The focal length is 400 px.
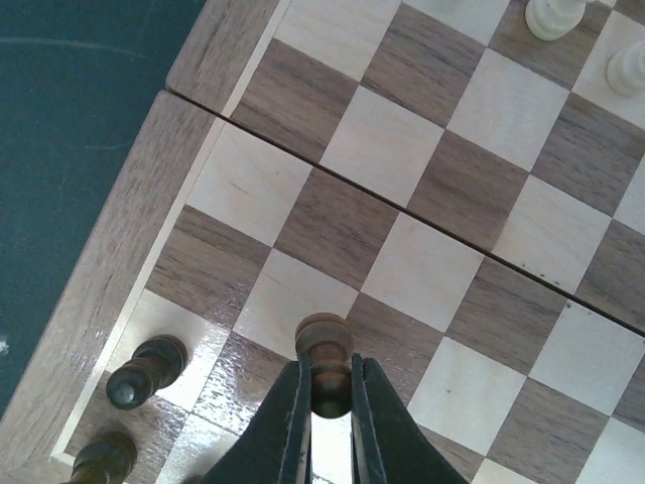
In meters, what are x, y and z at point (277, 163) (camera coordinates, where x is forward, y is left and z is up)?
(0.124, 0.013, 0.025)

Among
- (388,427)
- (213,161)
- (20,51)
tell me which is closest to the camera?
(388,427)

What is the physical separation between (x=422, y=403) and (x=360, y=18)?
0.408ft

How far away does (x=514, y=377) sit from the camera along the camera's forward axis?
0.127 m

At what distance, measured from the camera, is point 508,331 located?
0.414 ft

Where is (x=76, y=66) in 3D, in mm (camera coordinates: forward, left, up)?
(147, 92, 67)

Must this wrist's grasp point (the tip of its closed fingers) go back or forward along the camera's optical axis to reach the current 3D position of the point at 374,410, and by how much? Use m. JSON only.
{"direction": "back", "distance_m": 0.030}

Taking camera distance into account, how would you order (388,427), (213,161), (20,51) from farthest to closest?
1. (20,51)
2. (213,161)
3. (388,427)

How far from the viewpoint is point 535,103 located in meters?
0.125

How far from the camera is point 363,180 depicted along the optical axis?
0.124m

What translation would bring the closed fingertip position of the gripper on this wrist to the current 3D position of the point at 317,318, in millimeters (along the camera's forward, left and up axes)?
(16, 3, 12)

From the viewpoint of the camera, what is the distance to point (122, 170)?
0.408 feet

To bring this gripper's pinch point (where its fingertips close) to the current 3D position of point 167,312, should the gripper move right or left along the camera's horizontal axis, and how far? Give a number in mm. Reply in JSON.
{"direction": "left", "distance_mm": 51}

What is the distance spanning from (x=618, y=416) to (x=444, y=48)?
132 mm

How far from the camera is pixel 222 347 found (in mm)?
126

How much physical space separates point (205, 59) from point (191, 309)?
0.258ft

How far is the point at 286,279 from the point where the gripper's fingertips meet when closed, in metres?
0.039

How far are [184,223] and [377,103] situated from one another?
0.071m

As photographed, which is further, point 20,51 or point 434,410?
point 20,51

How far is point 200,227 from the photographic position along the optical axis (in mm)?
124

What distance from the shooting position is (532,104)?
0.125 metres

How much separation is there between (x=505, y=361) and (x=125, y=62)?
0.564ft

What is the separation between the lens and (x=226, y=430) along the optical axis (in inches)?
4.98

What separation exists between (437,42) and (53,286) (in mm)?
162

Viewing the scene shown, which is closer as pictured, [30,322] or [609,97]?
[609,97]

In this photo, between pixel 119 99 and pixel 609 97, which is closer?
pixel 609 97

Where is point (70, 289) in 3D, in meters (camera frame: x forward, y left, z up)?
(0.125, 0.079, -0.015)
